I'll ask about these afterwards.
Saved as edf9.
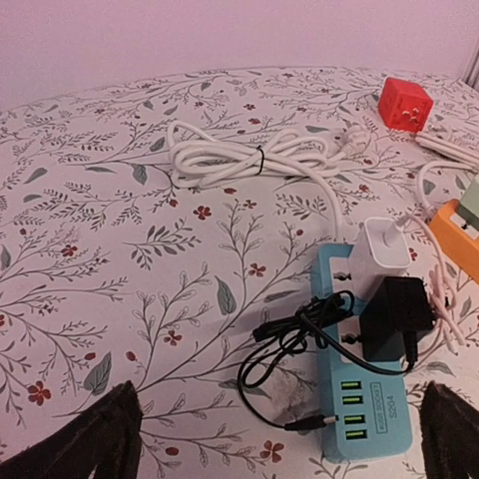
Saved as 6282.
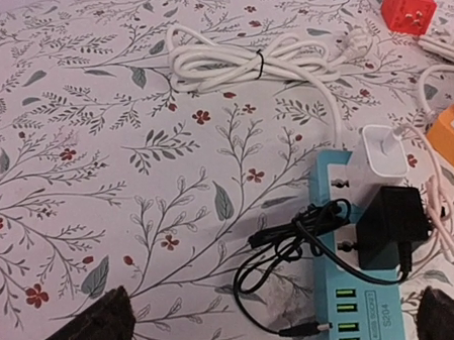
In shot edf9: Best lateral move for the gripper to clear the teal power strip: left.
